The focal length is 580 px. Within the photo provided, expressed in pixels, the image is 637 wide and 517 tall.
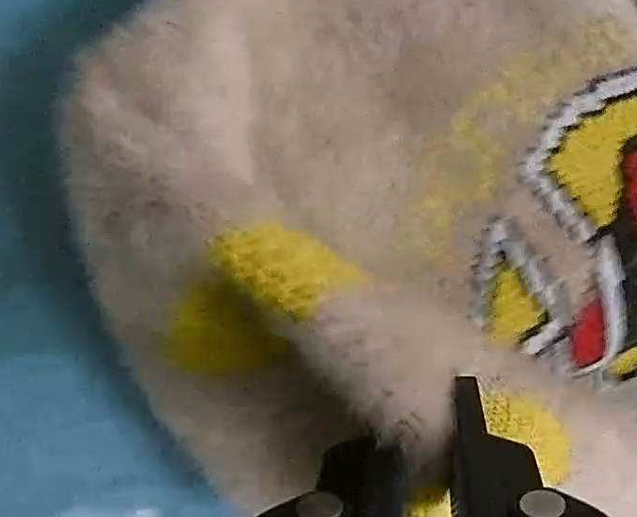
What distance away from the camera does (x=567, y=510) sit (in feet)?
0.23

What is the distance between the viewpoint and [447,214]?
14.2 centimetres

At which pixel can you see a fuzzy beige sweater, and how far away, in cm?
(346, 126), 14.5 cm

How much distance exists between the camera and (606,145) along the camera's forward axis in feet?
0.44

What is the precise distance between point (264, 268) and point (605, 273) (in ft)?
0.28

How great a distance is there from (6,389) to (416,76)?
0.15 m

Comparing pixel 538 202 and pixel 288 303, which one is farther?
pixel 538 202

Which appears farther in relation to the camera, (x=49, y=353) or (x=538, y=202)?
(x=49, y=353)

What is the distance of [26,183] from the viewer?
0.17 metres

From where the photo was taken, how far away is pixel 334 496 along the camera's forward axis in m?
0.08

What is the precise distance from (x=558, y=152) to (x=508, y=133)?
0.01 meters

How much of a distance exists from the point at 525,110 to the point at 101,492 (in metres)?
0.18

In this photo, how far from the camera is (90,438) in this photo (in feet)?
0.59

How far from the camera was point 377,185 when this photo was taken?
14.4cm

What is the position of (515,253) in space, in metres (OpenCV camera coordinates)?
(0.049, -0.001, 0.140)

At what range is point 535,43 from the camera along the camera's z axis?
13.8 centimetres

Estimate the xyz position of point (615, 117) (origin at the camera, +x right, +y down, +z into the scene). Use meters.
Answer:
(0.077, -0.037, 0.133)

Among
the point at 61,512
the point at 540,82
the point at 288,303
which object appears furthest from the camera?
the point at 61,512
